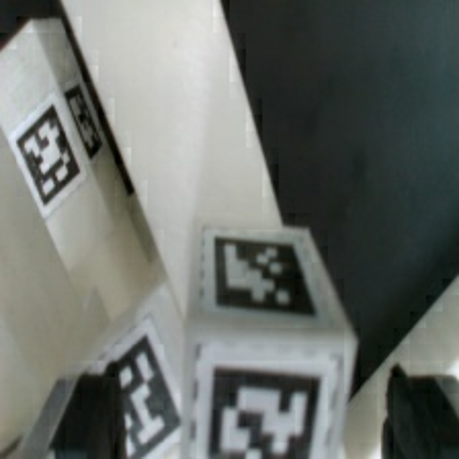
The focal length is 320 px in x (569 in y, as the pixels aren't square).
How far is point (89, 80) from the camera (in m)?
0.17
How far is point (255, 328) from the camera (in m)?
0.06
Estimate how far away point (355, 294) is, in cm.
20.6
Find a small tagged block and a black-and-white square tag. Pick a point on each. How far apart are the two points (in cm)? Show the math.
Small tagged block: pixel (269, 343), depth ≈ 5.5 cm
Black-and-white square tag: pixel (93, 140), depth ≈ 15.8 cm
Gap across the image ≈ 8.2 cm
Depth gap = 15.8 - 5.5 = 10.3 cm
Straight-line distance = sqrt(gap across the image^2 + depth gap^2) = sqrt(8.2^2 + 10.3^2) = 13.2 cm
